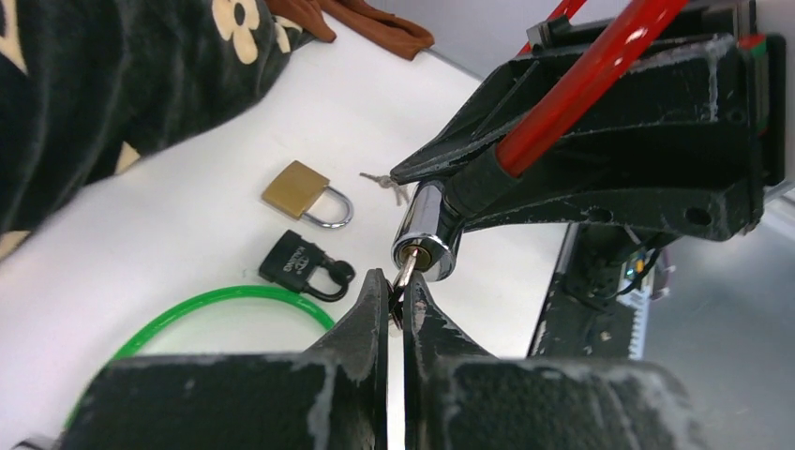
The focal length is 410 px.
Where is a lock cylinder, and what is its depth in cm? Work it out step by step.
Pixel: (431, 225)
Endpoints: (403, 219), (459, 239)
Size in the image = sqrt((459 - 403)^2 + (239 - 219)^2) = 59 px
Physical size ≈ 2.2 cm
Distance from the camera = focal length * physical size / size in the image = 410 * 2.2 / 59 = 15.3 cm
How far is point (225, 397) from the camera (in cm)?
3.3
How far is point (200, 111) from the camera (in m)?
0.474
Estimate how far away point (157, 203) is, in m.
0.437
